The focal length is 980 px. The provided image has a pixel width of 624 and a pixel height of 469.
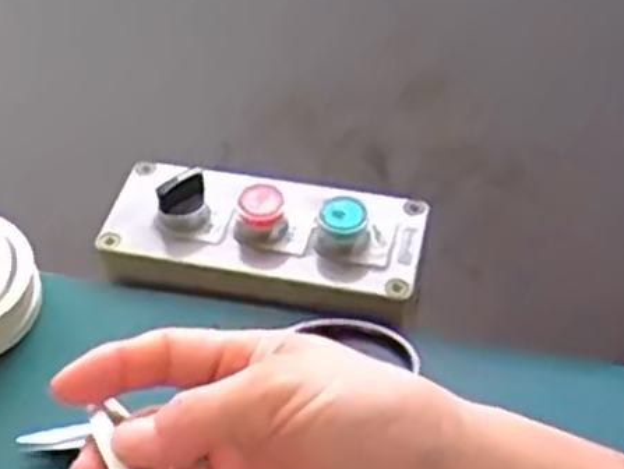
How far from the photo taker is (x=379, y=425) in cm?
27.2

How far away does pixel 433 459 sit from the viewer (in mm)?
273

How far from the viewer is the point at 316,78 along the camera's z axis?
3.802 ft

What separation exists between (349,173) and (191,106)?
0.766ft

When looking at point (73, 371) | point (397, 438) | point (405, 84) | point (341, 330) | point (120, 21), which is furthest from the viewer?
point (120, 21)

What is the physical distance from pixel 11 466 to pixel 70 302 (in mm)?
104

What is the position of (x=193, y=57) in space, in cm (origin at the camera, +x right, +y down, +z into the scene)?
(-15.2, -22.6, 124.6)

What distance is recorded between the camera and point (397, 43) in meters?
1.059

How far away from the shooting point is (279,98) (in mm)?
1215

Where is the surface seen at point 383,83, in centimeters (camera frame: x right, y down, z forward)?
(8.0, -17.2, 111.1)

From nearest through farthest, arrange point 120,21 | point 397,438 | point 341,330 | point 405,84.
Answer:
point 397,438 → point 341,330 → point 405,84 → point 120,21

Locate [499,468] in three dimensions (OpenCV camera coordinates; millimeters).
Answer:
(53, 66, 278)

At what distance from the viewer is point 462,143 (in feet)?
3.806

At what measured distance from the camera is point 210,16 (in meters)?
1.186

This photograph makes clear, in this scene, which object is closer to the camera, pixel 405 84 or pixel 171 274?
pixel 171 274

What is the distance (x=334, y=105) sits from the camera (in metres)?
1.164

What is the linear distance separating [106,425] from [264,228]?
0.237 metres

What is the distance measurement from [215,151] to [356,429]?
1.079 metres

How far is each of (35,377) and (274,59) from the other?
763mm

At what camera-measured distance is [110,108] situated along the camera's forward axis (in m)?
1.329

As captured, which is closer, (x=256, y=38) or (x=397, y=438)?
(x=397, y=438)

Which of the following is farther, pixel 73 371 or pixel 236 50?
pixel 236 50

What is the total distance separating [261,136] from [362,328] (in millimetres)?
789
